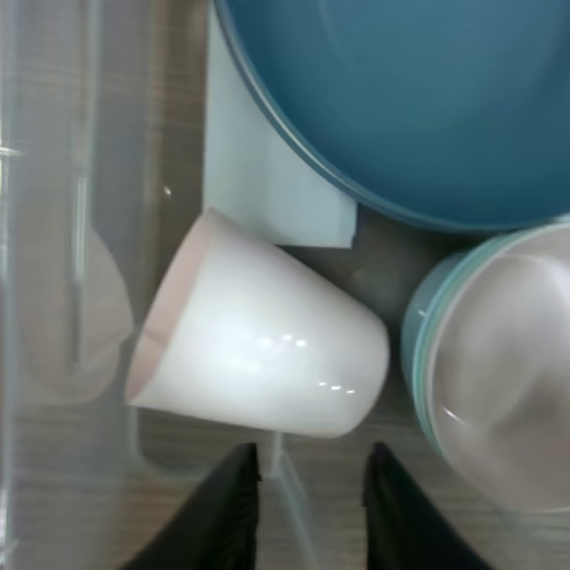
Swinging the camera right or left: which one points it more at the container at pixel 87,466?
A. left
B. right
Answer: A
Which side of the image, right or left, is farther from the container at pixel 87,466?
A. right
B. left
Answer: A
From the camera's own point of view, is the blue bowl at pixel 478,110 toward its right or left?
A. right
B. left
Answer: A
